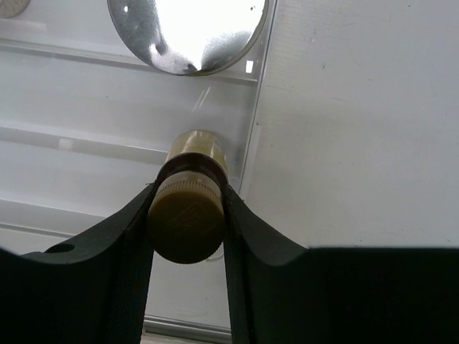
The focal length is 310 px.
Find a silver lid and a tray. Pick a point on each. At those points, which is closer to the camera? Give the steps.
Silver lid: pixel (187, 9), depth ≈ 10.9 cm
Tray: pixel (67, 175), depth ≈ 30.7 cm
Comparison: 10.9 < 30.7
Closer to the camera: silver lid
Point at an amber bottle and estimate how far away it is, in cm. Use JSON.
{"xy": [187, 208], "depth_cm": 11.3}
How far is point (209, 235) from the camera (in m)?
0.115
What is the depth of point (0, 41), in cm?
26.5
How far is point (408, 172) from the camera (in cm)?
29.1
